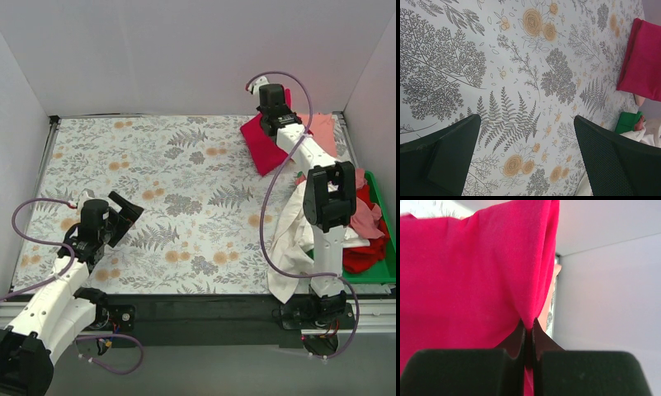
more distant of the crimson shirt located at (642,61) / the spot at pixel (468,124): the crimson shirt located at (642,61)
depth reading for the spot at pixel (602,24): 0.38 metres
closest between the spot at pixel (647,56) and the spot at pixel (561,62): the spot at pixel (561,62)
d(the spot at pixel (629,142), the crimson shirt located at (642,61)): 0.51 metres
the spot at pixel (629,142) z-depth: 0.08 metres
